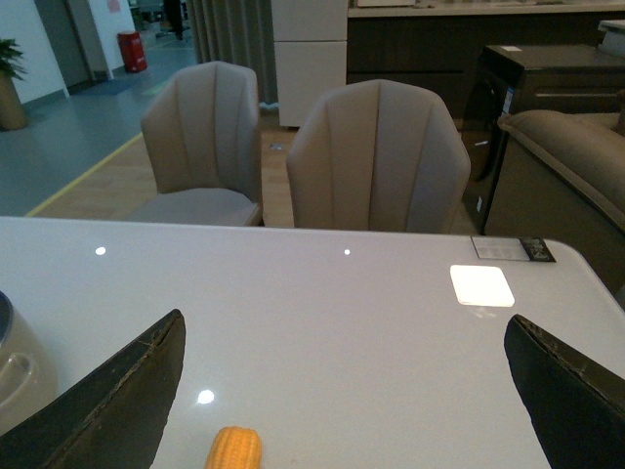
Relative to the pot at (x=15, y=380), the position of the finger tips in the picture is higher.
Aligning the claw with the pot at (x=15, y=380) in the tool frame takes 300 mm left and 239 mm down.
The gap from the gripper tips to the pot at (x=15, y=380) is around 423 mm.
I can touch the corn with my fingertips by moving 83 mm left, 291 mm down and 143 mm forward.
